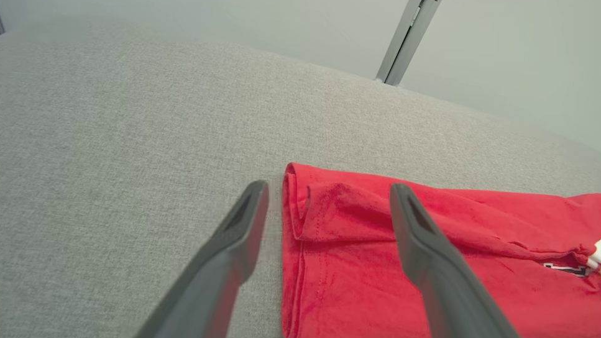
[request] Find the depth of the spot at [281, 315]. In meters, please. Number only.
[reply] 0.185
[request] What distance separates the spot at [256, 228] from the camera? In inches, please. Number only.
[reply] 3.5
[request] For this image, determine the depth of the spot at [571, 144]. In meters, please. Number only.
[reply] 0.528
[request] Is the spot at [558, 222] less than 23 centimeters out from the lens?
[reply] No
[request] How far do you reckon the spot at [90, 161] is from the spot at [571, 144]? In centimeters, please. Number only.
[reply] 73.4
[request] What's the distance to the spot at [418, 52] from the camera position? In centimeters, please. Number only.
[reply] 80.5
